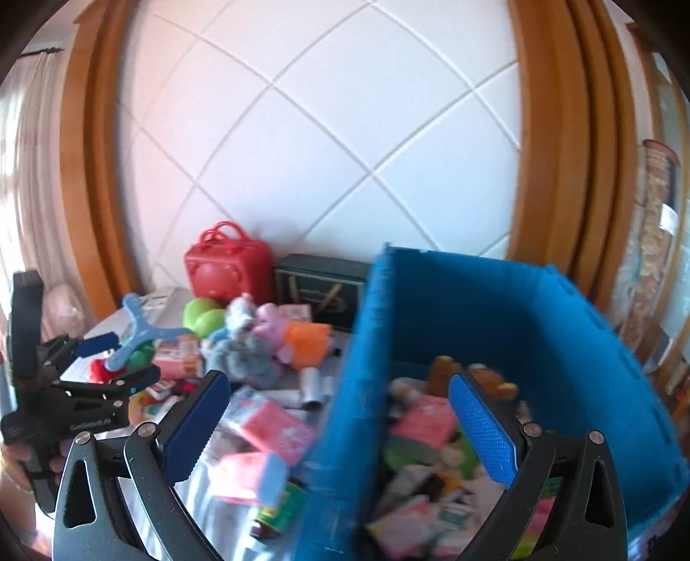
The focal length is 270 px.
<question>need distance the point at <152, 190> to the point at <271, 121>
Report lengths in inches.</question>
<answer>21.0in</answer>
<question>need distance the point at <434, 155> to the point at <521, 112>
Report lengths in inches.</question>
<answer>12.0in</answer>
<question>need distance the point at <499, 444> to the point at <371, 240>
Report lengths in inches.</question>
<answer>29.7in</answer>
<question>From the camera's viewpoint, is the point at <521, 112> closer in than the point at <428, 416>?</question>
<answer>No</answer>
